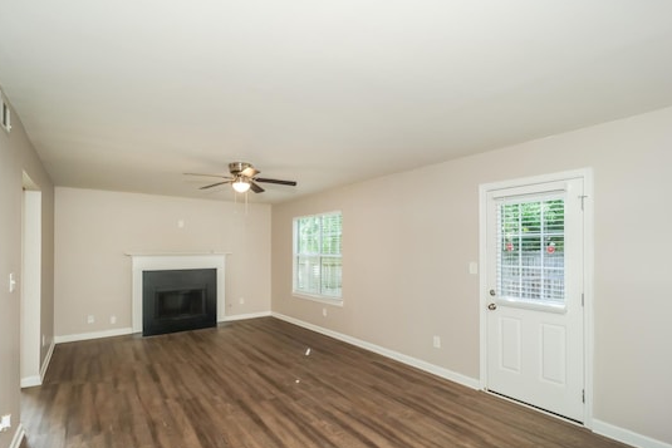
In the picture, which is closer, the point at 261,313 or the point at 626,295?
the point at 626,295

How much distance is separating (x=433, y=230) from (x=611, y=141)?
180cm

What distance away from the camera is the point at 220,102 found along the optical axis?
239 cm

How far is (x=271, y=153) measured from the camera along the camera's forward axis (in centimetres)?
364

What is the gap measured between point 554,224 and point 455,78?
184 cm

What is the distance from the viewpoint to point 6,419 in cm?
212

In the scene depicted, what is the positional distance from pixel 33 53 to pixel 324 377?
3650 millimetres

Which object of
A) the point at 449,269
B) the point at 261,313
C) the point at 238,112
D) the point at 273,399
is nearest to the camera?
the point at 238,112

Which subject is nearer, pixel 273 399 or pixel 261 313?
pixel 273 399

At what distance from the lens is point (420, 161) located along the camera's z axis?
4.08 m

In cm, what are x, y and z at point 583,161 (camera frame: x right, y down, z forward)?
(204, -51, 303)

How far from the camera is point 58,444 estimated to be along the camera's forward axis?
2.48 meters

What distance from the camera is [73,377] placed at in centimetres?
383

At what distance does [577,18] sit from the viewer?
1605 mm

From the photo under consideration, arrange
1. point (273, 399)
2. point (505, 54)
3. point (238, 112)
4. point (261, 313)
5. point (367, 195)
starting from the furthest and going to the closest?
1. point (261, 313)
2. point (367, 195)
3. point (273, 399)
4. point (238, 112)
5. point (505, 54)

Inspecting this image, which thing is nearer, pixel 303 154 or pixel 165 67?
pixel 165 67

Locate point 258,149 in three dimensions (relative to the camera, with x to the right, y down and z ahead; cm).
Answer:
(-77, -73, 349)

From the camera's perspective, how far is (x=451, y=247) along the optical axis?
3992 mm

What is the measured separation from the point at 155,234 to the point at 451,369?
524 centimetres

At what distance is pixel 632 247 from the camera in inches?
108

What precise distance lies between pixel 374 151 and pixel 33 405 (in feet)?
13.4

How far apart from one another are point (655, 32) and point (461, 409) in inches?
117

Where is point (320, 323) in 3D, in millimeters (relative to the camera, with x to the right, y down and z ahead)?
(-268, 1712, 5974)
